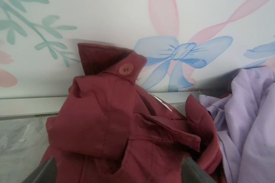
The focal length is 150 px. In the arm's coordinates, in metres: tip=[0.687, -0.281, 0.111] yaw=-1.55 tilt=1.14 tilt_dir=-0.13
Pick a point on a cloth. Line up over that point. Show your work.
Cloth: pixel (111, 122)
Spot straight below the gripper: (109, 171)
Error right in the picture: about -0.004 m
Error up in the picture: about 0.025 m
Picture right, in the arm's axes = (cos(yaw), sin(yaw)) = (cos(-1.55), sin(-1.55)) = (0.021, -1.000)
Picture up, in the arm's axes = (-sin(yaw), cos(yaw)) = (1.000, 0.021)
Move = error right * picture right + error up * picture up = -0.004 * (0.021, -1.000) + 0.025 * (1.000, 0.021) = (0.025, 0.005) m
Target = tip + move = (0.687, -0.281) + (0.025, 0.005) = (0.712, -0.276) m
Length of the move = sqrt(0.025^2 + 0.005^2) = 0.025 m
Lined up to begin with (within 0.02 m)? 0.025 >= 0.02, so no
